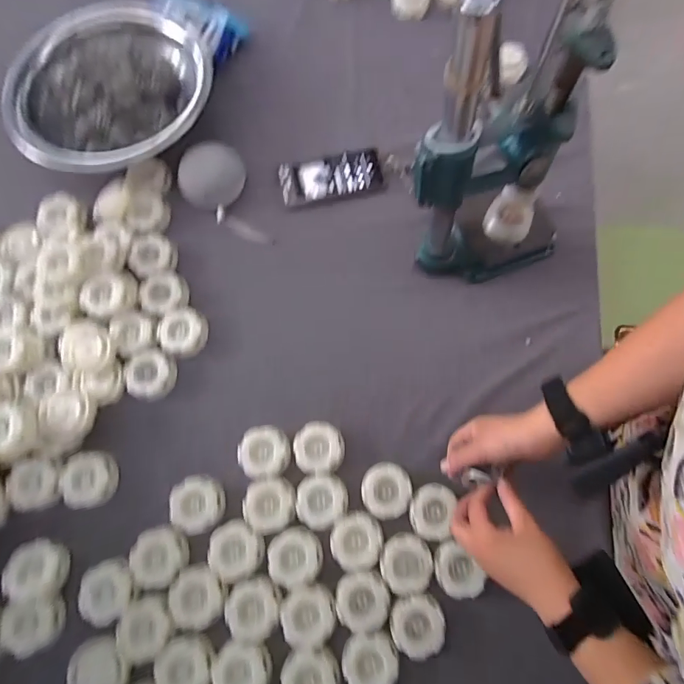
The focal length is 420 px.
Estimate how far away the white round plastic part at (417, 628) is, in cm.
52.4
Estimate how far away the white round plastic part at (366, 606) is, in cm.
54.2
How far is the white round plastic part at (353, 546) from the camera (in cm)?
55.8
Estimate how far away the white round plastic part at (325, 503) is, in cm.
56.1
